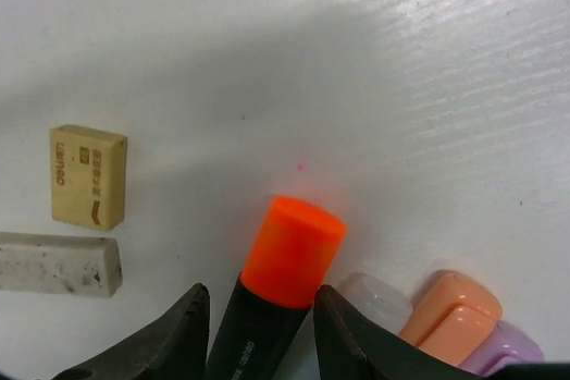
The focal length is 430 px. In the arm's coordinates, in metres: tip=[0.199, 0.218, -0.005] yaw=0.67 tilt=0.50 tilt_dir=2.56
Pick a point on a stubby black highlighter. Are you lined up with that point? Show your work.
Stubby black highlighter: pixel (299, 240)
Going straight down, the gripper lands at: (261, 294)
Error right in the picture ≈ 0.013 m
Error up in the picture ≈ 0.024 m
Picture right, in the arm's axes = (cos(yaw), sin(yaw)) = (cos(0.67), sin(0.67)) = (0.784, 0.621)
Picture up, in the arm's axes = (-sin(yaw), cos(yaw)) = (-0.621, 0.784)
Move = error right * picture right + error up * picture up = 0.013 * (0.784, 0.621) + 0.024 * (-0.621, 0.784) = (-0.005, 0.027) m
Goal = tip + move = (0.199, 0.218) + (-0.005, 0.027) = (0.194, 0.245) m
Distance to move = sqrt((-0.005)^2 + 0.027^2) = 0.027 m
Lined up (within 0.02 m)? 0.027 >= 0.02, so no
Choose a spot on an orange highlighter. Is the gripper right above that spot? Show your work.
Orange highlighter: pixel (456, 316)
Going straight down, the gripper lands at: (261, 294)
Error right in the picture ≈ 0.063 m
Error up in the picture ≈ 0.000 m
Picture right, in the arm's axes = (cos(yaw), sin(yaw)) = (cos(0.67), sin(0.67)) = (0.784, 0.621)
Picture up, in the arm's axes = (-sin(yaw), cos(yaw)) = (-0.621, 0.784)
Move = error right * picture right + error up * picture up = 0.063 * (0.784, 0.621) + 0.000 * (-0.621, 0.784) = (0.049, 0.039) m
Goal = tip + move = (0.199, 0.218) + (0.049, 0.039) = (0.248, 0.257) m
Distance to move = sqrt(0.049^2 + 0.039^2) = 0.063 m
Lined up (within 0.02 m)? 0.063 >= 0.02, so no
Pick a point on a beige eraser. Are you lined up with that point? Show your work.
Beige eraser: pixel (89, 158)
Going straight down, the gripper lands at: (261, 294)
Error right in the picture ≈ -0.054 m
Error up in the picture ≈ 0.048 m
Picture right, in the arm's axes = (cos(yaw), sin(yaw)) = (cos(0.67), sin(0.67)) = (0.784, 0.621)
Picture up, in the arm's axes = (-sin(yaw), cos(yaw)) = (-0.621, 0.784)
Move = error right * picture right + error up * picture up = -0.054 * (0.784, 0.621) + 0.048 * (-0.621, 0.784) = (-0.072, 0.004) m
Goal = tip + move = (0.199, 0.218) + (-0.072, 0.004) = (0.127, 0.222) m
Distance to move = sqrt((-0.072)^2 + 0.004^2) = 0.072 m
Lined up (within 0.02 m)? 0.072 >= 0.02, so no
